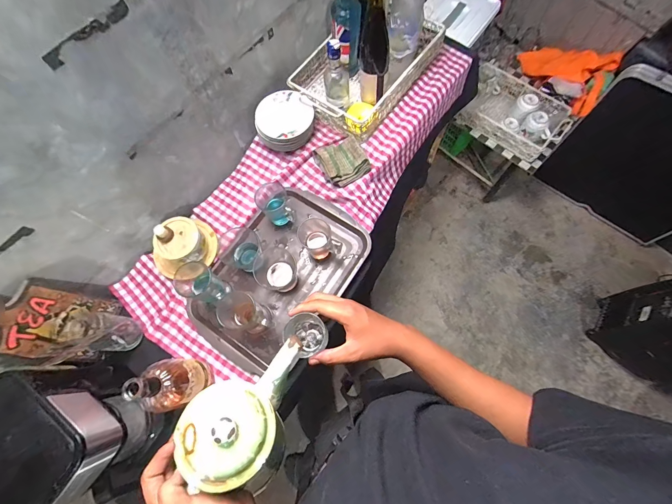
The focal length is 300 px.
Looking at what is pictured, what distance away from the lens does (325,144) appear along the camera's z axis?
826 millimetres

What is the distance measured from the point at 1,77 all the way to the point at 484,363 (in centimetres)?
164.4

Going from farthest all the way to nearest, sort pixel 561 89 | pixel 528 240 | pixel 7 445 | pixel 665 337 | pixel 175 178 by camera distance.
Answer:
1. pixel 528 240
2. pixel 561 89
3. pixel 665 337
4. pixel 175 178
5. pixel 7 445

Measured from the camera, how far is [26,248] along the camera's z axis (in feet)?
1.822

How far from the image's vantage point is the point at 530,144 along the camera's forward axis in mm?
1161

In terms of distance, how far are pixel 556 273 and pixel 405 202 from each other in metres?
0.817

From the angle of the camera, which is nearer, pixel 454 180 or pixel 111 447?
pixel 111 447

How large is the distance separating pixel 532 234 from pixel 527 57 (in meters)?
0.801

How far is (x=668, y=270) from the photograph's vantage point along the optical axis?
145.5 cm

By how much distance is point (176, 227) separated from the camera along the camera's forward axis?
69.4cm

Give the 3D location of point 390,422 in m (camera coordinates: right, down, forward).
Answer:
(0.061, 0.194, 0.346)

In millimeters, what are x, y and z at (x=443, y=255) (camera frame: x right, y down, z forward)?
(535, 15, 1524)

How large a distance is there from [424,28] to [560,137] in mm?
685

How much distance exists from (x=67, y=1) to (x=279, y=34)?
438 mm

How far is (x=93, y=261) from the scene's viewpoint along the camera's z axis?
0.692 m

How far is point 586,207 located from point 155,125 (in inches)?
77.14

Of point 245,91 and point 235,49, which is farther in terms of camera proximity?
point 245,91

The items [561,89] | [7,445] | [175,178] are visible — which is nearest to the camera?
[7,445]

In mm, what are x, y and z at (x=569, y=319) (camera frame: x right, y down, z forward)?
(1082, 310, 1411)

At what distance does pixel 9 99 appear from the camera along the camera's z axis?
1.394 ft

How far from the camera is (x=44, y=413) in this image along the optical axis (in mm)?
438

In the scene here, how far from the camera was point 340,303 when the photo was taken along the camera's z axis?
39.5cm
